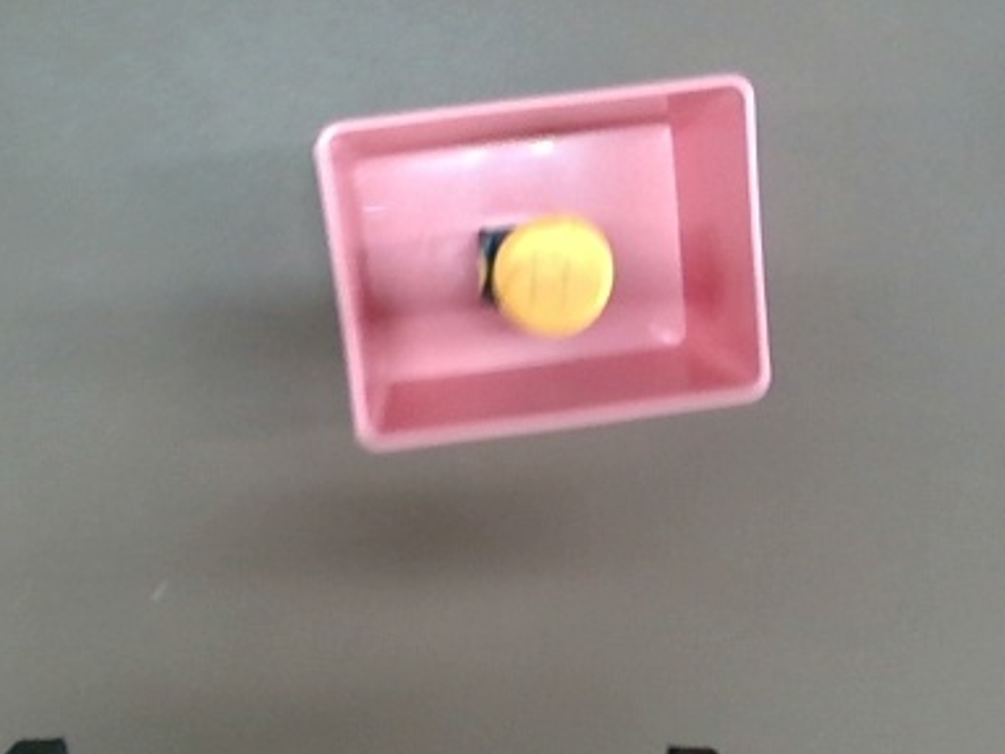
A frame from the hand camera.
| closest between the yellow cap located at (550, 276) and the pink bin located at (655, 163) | yellow cap |
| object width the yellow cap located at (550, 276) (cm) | 4.0 |
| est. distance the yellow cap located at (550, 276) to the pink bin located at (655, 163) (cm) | 10.5 |
